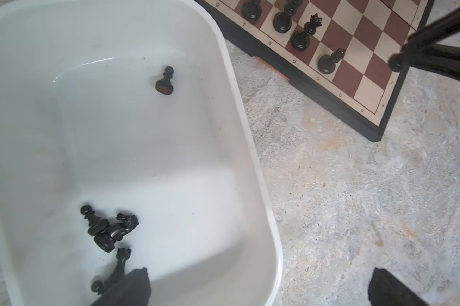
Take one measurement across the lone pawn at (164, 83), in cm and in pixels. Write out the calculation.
Real span: about 2.5 cm
Endpoints: (164, 67), (164, 94)
Span in pixels = 94 - 67 = 27 px
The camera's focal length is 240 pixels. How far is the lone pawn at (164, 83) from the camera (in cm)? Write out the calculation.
Distance = focal length * real span / span in pixels = 240 * 2.5 / 27 = 22.2 cm
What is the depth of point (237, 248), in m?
0.233
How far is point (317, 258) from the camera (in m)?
0.256
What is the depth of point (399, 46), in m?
0.291
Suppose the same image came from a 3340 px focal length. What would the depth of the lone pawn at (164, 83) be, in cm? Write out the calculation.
Distance = focal length * real span / span in pixels = 3340 * 2.5 / 27 = 309.3 cm
